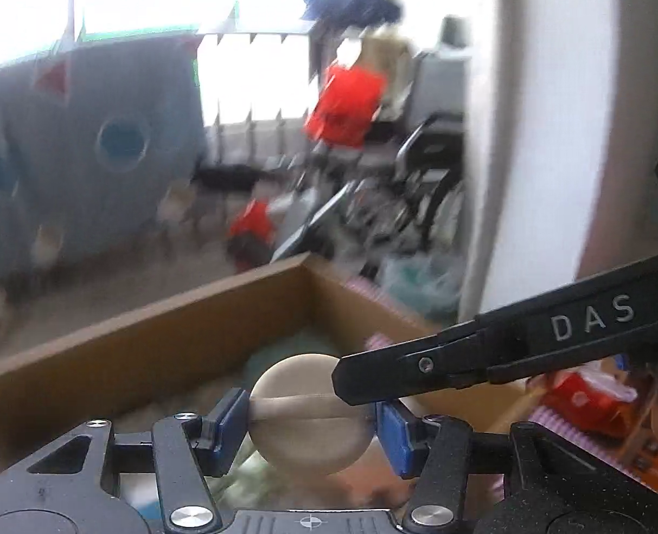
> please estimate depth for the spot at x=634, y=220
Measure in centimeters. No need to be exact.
Depth: 98cm.
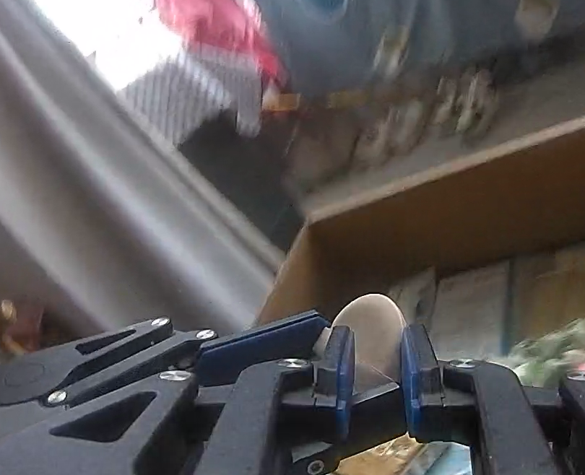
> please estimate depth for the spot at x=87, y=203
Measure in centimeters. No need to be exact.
Depth: 121cm.
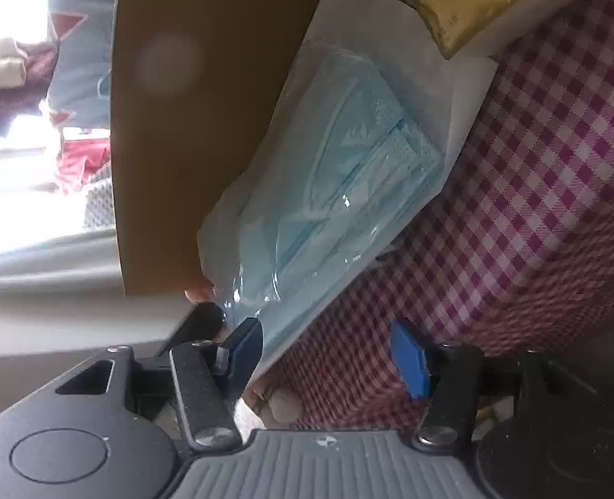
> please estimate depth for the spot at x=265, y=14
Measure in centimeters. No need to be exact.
Depth: 17cm.
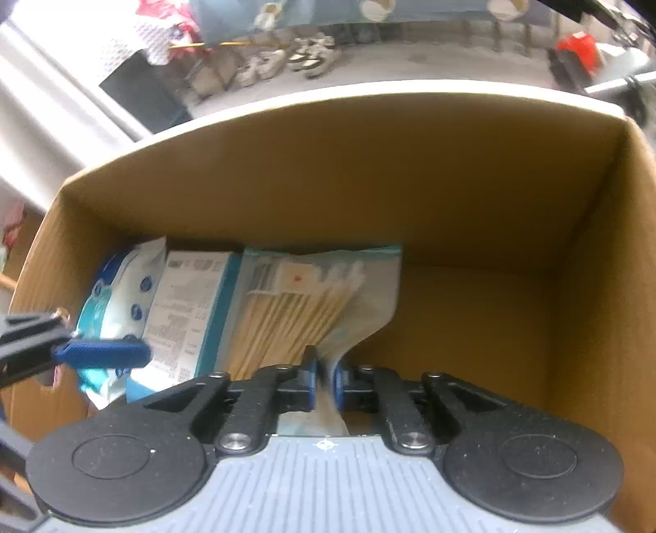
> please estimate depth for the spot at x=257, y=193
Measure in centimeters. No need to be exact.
Depth: 14cm.
